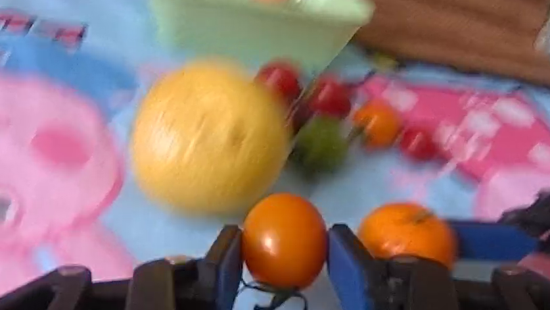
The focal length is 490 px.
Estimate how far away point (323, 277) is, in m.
0.203
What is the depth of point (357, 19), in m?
0.348
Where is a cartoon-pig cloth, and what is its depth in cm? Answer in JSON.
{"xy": [0, 164], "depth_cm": 20.2}
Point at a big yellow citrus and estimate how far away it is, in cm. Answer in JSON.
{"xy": [208, 137], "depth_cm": 18.6}
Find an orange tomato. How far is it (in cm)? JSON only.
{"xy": [285, 233], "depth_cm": 14.9}
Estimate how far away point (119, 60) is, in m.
0.313
